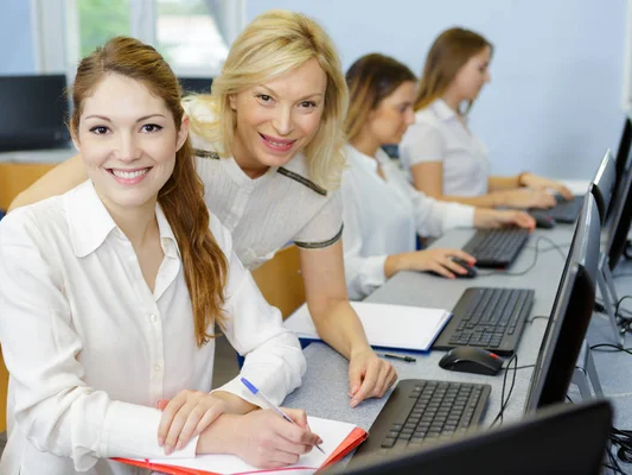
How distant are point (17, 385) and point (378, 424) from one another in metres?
0.51

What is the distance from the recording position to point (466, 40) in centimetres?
321

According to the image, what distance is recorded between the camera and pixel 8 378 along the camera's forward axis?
1263 mm

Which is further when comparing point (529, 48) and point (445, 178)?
point (529, 48)

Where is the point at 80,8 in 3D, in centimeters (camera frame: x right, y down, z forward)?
(-139, -135, 475)

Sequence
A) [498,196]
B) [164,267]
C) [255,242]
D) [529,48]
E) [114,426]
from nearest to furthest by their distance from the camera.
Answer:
[114,426] < [164,267] < [255,242] < [498,196] < [529,48]

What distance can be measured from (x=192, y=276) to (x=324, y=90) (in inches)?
18.0

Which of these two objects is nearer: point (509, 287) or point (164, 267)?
point (164, 267)

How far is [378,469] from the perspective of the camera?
50 cm

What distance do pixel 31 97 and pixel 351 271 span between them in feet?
9.03

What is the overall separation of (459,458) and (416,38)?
3856 mm

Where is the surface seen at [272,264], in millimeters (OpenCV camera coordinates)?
(-102, 62, 1874)

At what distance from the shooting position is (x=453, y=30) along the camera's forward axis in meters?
3.23

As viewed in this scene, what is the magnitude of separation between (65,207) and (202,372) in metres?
0.36

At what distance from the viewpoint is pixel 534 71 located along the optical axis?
4.04m

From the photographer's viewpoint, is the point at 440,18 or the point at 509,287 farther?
the point at 440,18

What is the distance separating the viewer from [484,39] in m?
3.23

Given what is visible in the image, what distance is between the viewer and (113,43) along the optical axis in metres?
1.22

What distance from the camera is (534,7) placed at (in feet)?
13.0

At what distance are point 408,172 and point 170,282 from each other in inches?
79.9

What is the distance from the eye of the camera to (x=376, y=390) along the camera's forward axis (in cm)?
129

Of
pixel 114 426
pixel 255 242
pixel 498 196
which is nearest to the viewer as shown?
pixel 114 426

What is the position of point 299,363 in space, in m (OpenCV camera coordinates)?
(-0.03, 0.21, 1.31)
